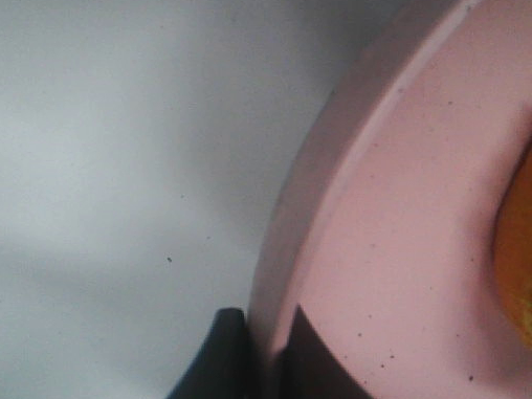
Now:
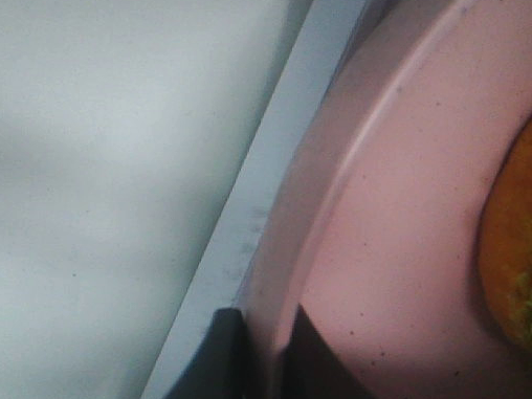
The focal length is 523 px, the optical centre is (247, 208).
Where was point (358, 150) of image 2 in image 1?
moved
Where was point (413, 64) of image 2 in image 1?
moved
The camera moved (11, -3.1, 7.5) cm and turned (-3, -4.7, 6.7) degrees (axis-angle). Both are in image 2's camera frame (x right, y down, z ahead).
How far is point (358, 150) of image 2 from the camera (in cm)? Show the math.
Match in image 1: it moved, so can't triangulate
Estimated depth: about 8.7 cm
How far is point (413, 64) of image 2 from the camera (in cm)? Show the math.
Match in image 1: it moved, so can't triangulate
Estimated depth: about 8.5 cm
